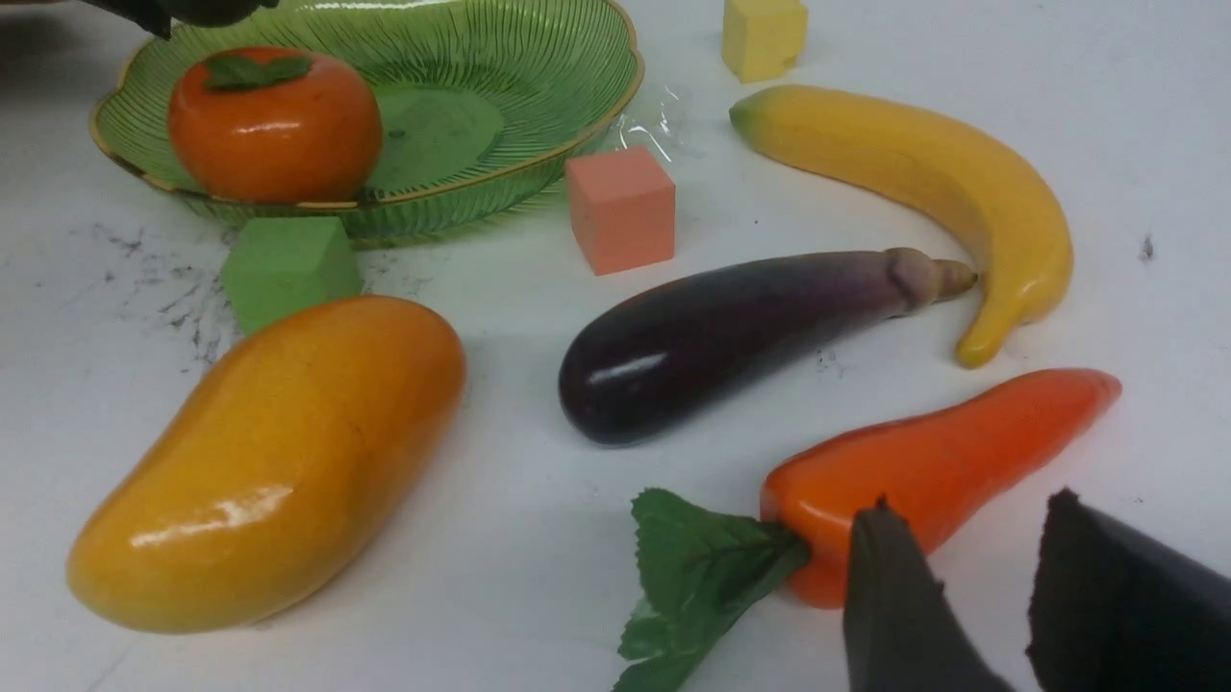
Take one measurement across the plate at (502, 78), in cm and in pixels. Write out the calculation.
Physical span ≈ 22.2 cm
Edge pixels: (89, 123), (612, 123)
Span in pixels = 612 - 89 = 523 px
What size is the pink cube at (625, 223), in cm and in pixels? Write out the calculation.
Physical span ≈ 4.7 cm
Edge pixels: (612, 151), (634, 266)
Span in pixels = √((634 - 612)² + (266 - 151)²) = 117 px
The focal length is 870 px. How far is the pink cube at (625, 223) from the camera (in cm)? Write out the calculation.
Distance from the camera = focal length · physical span / span in pixels = 870 · 4.7 / 117 = 34.9 cm
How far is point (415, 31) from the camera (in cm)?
48.7
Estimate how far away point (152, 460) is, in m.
0.225
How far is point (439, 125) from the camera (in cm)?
44.9
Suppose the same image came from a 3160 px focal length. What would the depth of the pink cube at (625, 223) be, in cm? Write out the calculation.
Distance from the camera = focal length · physical span / span in pixels = 3160 · 4.7 / 117 = 126.9 cm
